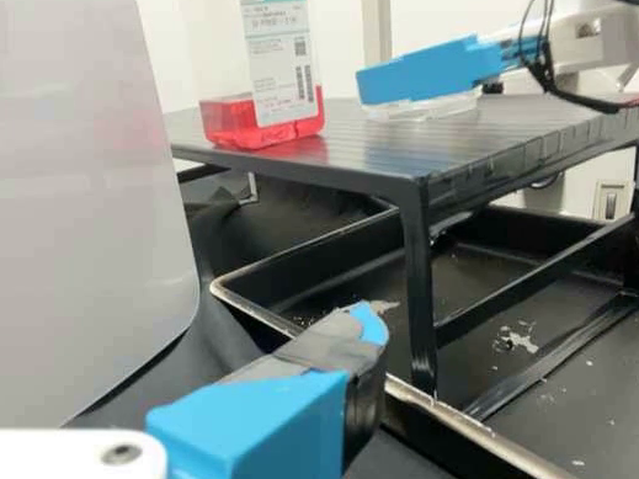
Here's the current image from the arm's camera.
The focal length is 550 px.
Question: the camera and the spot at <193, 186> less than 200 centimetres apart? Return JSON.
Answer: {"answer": true}

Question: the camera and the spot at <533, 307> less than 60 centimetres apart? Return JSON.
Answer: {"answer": true}

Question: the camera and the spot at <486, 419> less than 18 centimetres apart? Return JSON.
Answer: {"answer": false}

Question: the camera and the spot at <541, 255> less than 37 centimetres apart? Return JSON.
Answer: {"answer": false}

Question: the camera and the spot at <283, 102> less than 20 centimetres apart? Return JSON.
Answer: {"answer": false}

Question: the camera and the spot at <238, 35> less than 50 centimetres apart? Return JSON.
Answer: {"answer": true}

